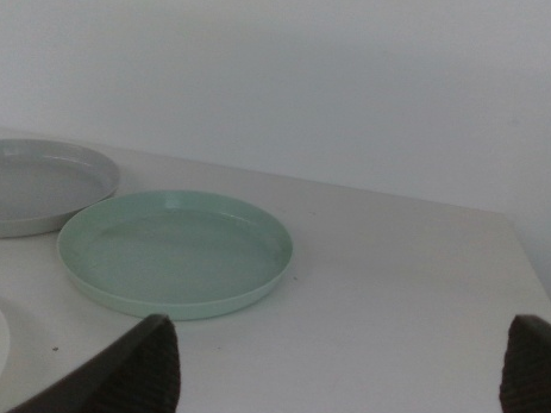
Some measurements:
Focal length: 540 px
The mint green bowl located at (174, 250) lies at roughly 46.4 centimeters from the camera.
The point at (313, 248) lies at roughly 49.7 centimeters from the camera.
From the look of it, the point at (189, 94) is 62.7 centimeters from the camera.
